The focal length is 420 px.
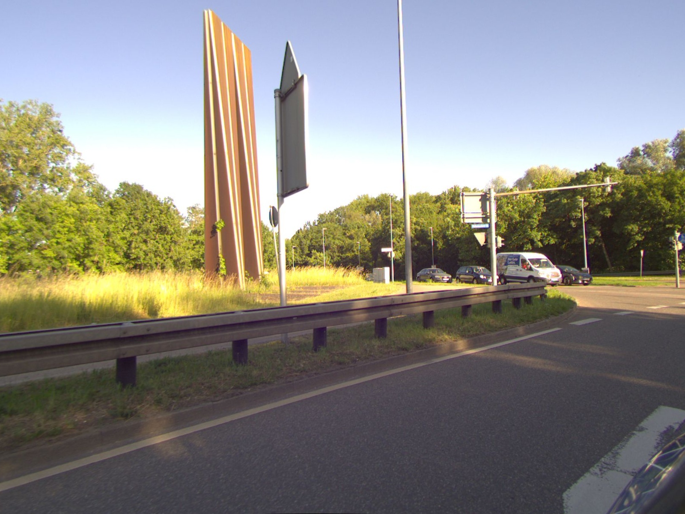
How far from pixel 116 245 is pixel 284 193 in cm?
5324

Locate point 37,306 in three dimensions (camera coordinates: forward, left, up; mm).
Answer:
(8692, 6486, -1023)

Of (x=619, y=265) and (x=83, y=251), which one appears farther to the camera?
(x=619, y=265)

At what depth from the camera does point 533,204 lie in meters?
53.2

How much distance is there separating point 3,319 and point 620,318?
13.7 metres

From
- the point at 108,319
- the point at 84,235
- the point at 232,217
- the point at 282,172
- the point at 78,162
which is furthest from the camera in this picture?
the point at 78,162

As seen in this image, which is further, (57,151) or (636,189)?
(57,151)

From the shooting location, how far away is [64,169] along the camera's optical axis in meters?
63.8

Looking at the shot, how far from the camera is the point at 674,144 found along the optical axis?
64365 mm

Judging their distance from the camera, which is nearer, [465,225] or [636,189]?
[636,189]

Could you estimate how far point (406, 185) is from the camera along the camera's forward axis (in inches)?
379

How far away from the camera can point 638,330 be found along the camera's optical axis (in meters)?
9.07

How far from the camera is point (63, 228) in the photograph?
147ft

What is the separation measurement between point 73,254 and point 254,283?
3812 centimetres

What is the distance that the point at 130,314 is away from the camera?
9.83 meters

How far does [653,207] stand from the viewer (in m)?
47.8

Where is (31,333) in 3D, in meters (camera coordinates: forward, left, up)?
(7.53, 5.74, -1.36)

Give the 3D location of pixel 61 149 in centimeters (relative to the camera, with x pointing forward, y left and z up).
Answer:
(6158, 4238, 1564)

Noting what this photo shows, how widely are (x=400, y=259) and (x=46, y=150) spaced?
196 feet

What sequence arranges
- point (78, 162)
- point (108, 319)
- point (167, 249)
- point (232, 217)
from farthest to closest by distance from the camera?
point (78, 162), point (167, 249), point (232, 217), point (108, 319)

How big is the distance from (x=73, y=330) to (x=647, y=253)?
5739 centimetres

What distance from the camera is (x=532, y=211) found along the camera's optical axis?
177 ft

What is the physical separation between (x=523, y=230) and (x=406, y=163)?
48.5 metres
